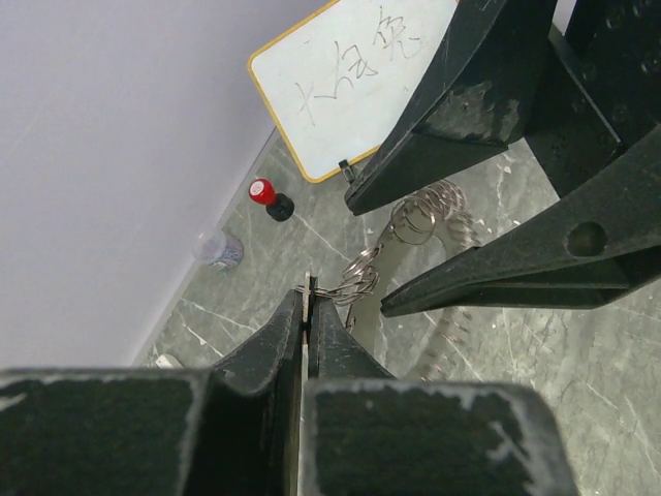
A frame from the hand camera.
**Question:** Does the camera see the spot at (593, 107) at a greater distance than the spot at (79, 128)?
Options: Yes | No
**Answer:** No

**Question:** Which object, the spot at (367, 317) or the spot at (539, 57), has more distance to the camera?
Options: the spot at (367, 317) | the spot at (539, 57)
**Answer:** the spot at (367, 317)

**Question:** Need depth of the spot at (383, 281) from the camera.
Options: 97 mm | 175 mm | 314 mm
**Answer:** 175 mm

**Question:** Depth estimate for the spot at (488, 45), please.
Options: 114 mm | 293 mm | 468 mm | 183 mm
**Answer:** 114 mm

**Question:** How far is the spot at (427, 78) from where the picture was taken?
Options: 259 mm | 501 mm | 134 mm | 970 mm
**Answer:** 134 mm

